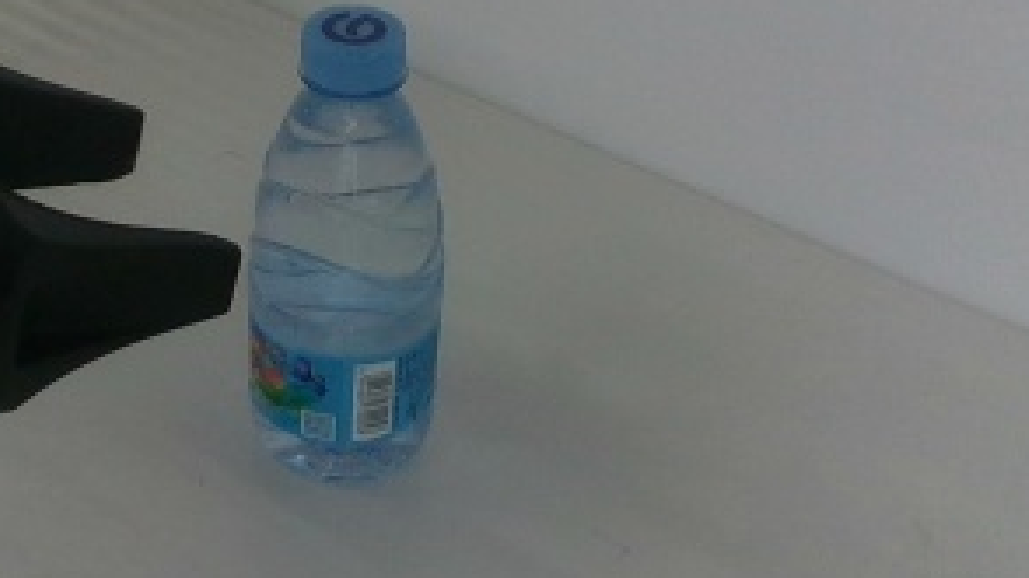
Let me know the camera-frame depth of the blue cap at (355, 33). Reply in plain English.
The distance between the lens and the blue cap at (355, 33) is 47.1cm.
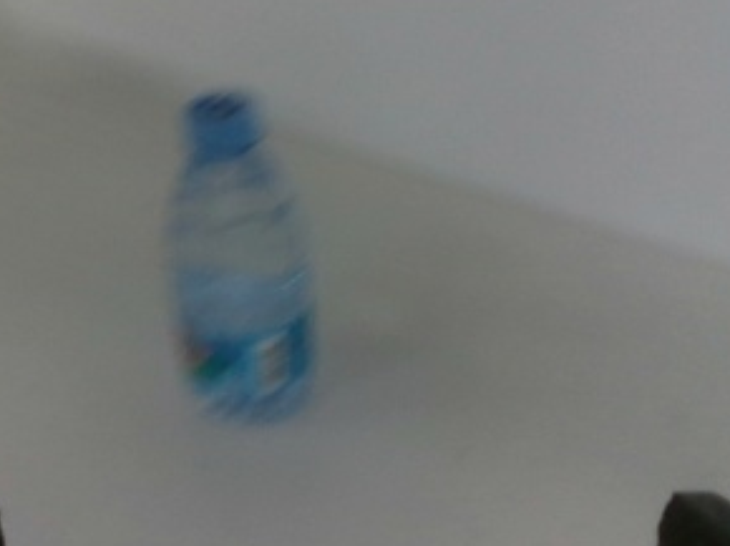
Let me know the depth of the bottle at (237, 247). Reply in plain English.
The distance between the lens and the bottle at (237, 247) is 48.6cm.
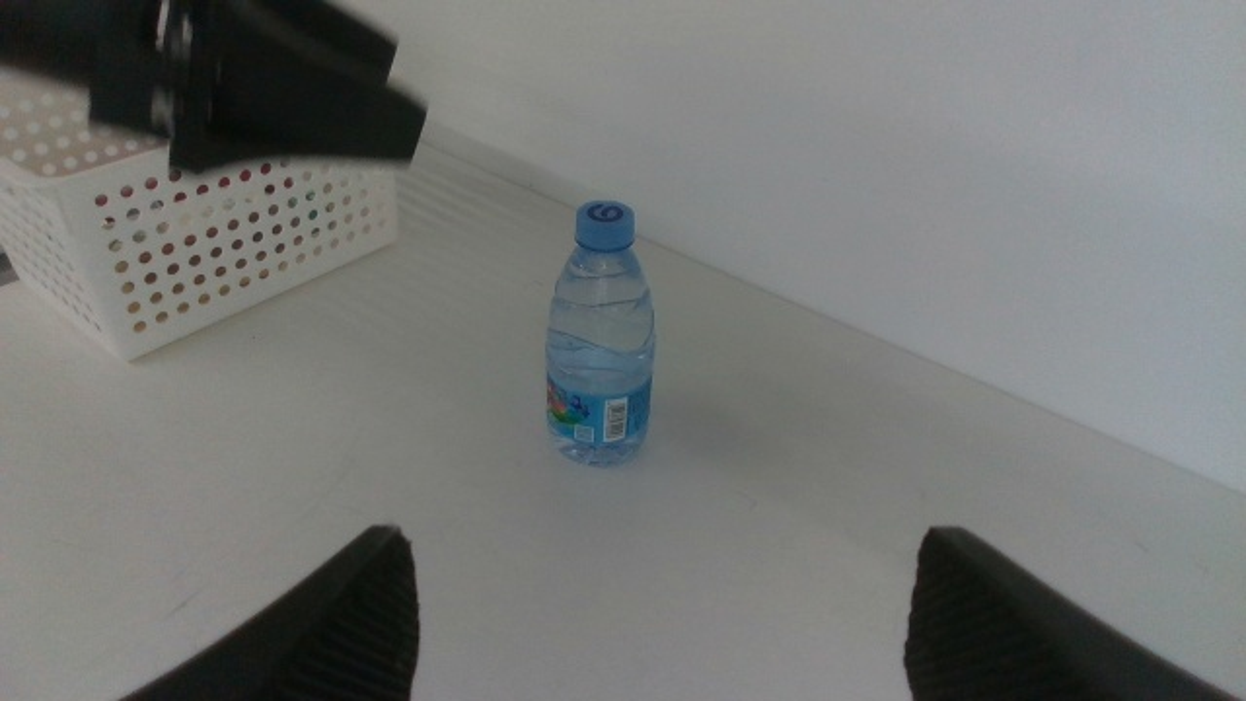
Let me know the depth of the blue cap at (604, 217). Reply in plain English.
The distance between the lens and the blue cap at (604, 217) is 47.3cm.
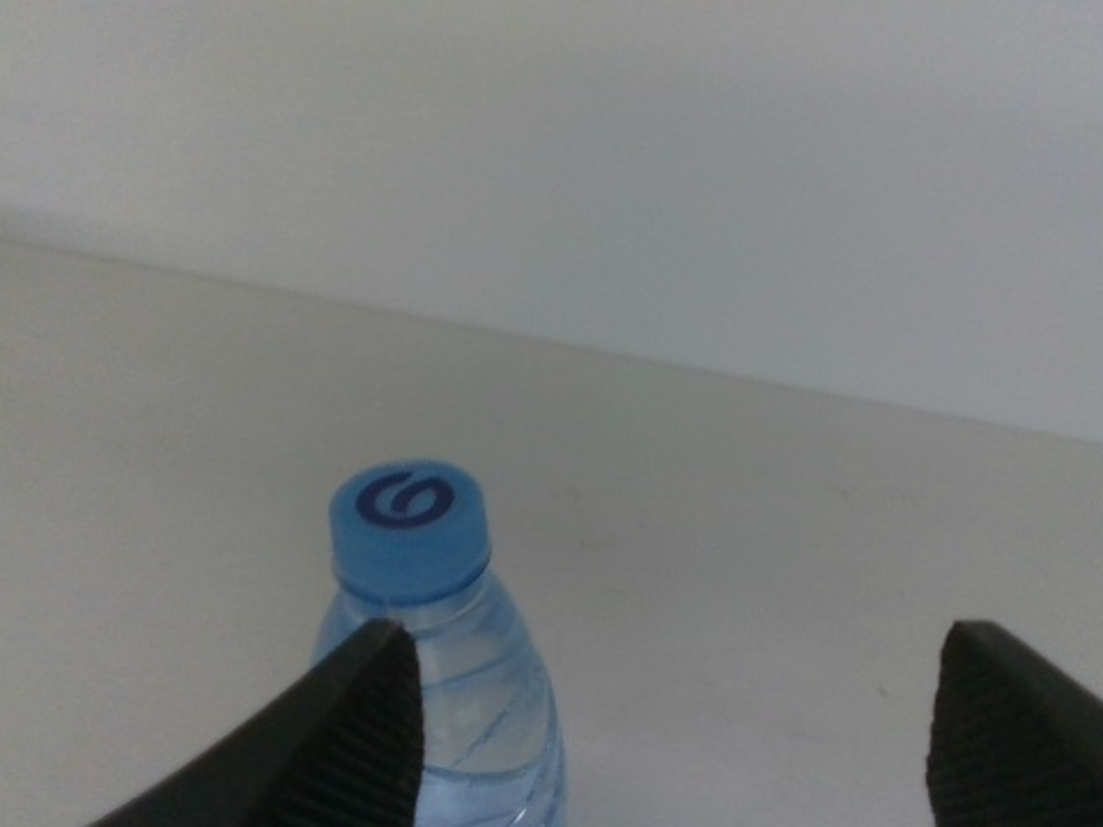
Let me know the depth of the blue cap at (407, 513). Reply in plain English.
The distance between the lens and the blue cap at (407, 513) is 21.4cm.
